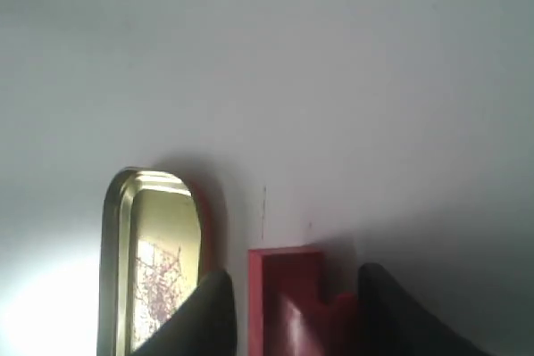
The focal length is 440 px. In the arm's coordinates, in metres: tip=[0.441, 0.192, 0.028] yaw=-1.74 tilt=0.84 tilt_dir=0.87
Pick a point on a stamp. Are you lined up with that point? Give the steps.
Stamp: at (290, 321)
Going straight down, the gripper lands at: (283, 311)
Offset right in the picture ~ 0.003 m
Offset up in the picture ~ -0.002 m
Picture right, in the arm's axes = (cos(yaw), sin(yaw)) = (cos(-1.74), sin(-1.74)) = (-0.168, -0.986)
Picture up, in the arm's axes = (-sin(yaw), cos(yaw)) = (0.986, -0.168)
Move = offset right * picture right + offset up * picture up = 0.003 * (-0.168, -0.986) + (-0.002) * (0.986, -0.168) = (-0.002, -0.003) m
Goal = tip + move = (0.441, 0.192) + (-0.002, -0.003) = (0.439, 0.189) m
Length of the move = sqrt((-0.002)**2 + (-0.003)**2) = 0.004 m
Lined up (within 0.02 m)? 0.004 < 0.02, so yes
